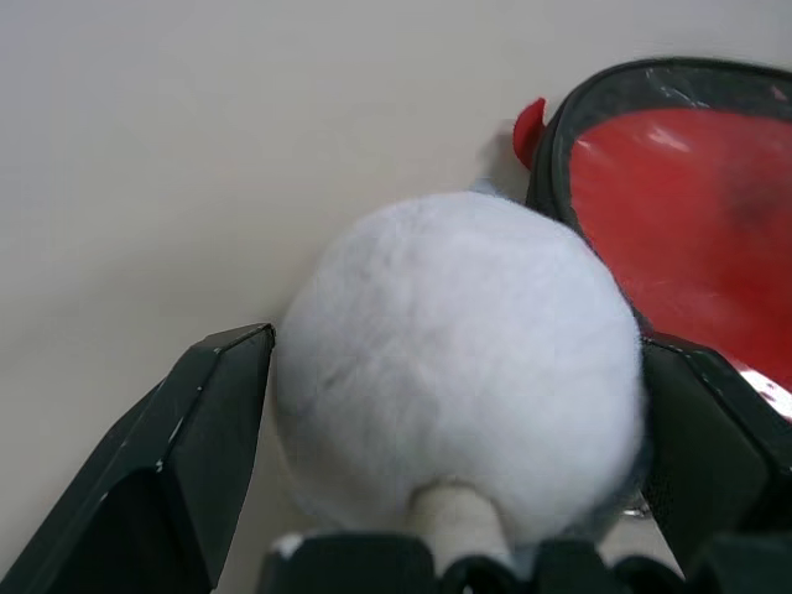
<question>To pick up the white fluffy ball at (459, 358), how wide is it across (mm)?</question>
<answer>I'd say 64mm.</answer>
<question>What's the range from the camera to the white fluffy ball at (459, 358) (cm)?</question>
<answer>About 7.1cm from the camera.</answer>
